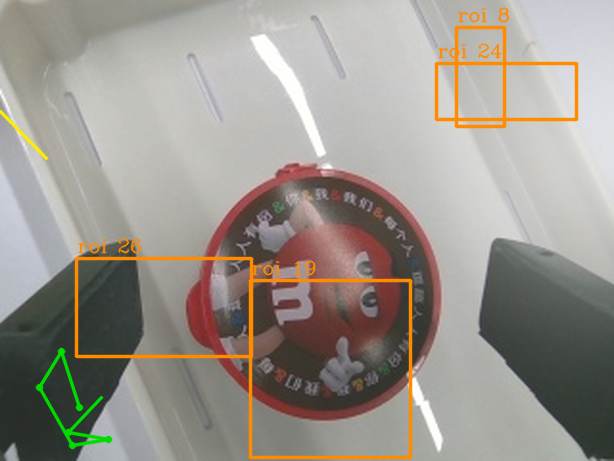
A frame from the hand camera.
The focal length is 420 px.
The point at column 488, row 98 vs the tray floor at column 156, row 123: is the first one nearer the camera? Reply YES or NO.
NO.
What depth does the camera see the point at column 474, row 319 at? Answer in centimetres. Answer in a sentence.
The camera is 20.2 centimetres from the point at column 474, row 319.
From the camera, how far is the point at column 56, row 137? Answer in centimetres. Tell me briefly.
About 16.1 centimetres from the camera.
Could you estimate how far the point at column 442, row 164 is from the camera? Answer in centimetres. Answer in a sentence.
Its depth is about 20.9 centimetres.
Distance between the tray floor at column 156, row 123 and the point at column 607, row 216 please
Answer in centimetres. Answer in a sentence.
It comes to 19.6 centimetres.
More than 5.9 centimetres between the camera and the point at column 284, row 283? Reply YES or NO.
YES.
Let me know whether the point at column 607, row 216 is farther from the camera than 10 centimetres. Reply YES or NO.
YES.
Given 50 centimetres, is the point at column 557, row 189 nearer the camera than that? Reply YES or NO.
YES.
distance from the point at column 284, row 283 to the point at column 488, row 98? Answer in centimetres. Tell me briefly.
roughly 16.6 centimetres
